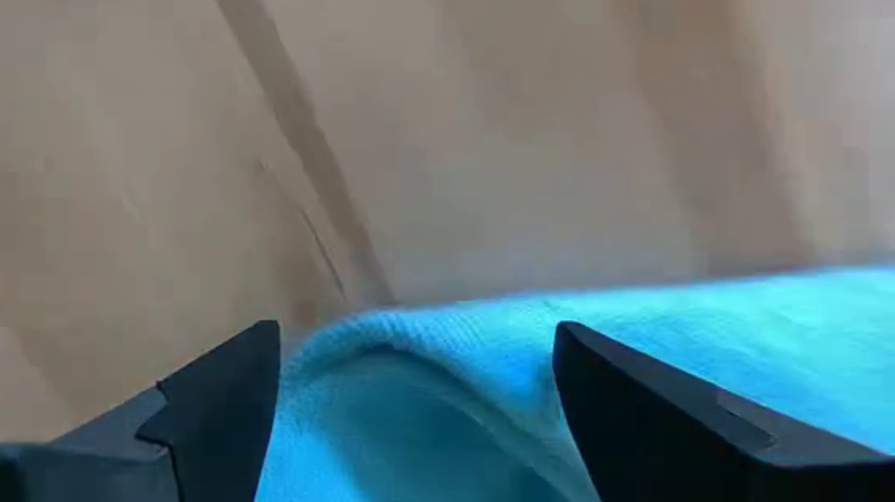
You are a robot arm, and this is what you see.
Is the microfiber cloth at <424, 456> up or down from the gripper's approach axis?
Down.
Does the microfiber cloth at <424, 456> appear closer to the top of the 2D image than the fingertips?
No.
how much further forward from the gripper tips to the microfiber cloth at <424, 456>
0.7in.
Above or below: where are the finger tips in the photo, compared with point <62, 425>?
Above.
